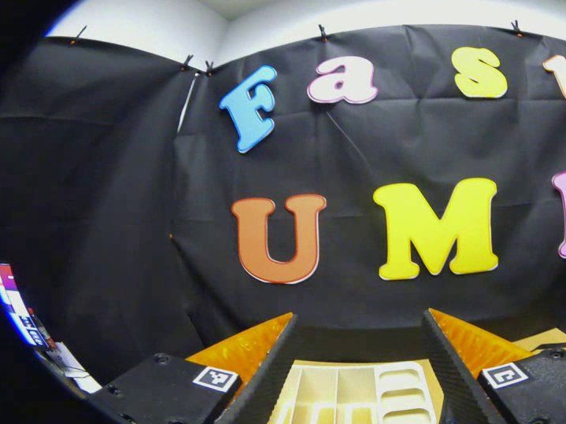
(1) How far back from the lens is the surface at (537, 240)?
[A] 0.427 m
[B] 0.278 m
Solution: A
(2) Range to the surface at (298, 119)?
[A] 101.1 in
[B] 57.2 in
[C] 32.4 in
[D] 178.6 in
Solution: C
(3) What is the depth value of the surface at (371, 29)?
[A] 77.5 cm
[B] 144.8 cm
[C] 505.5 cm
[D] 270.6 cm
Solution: A
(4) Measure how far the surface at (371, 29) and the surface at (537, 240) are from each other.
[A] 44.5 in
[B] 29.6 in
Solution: A
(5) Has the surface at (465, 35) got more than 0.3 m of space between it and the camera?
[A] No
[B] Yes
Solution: B
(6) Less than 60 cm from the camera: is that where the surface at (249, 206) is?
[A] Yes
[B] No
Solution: B
